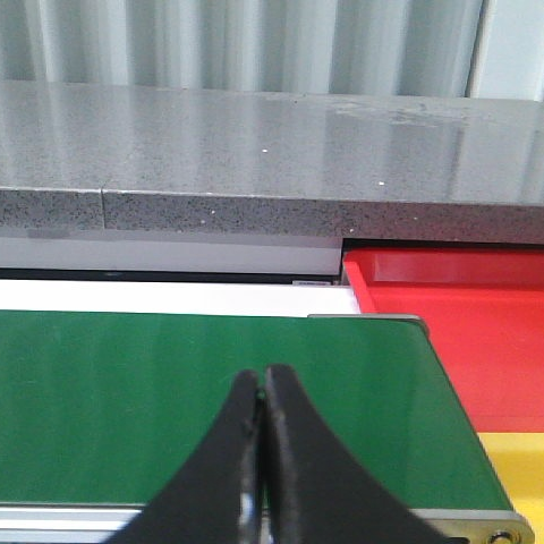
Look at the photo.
Prompt: Tell me which way, left or right, the TCP should go for the red tray located at (x=489, y=329). Answer in a sentence.
Response: To line up with the red tray located at (x=489, y=329), the gripper must shift right.

Prompt: How far should the end effector advance along its axis to be level with the red tray located at (x=489, y=329)? Answer in a sentence.
Response: The forward distance from the fingertips along the gripper's pointing direction to the red tray located at (x=489, y=329) is 33.1 cm.

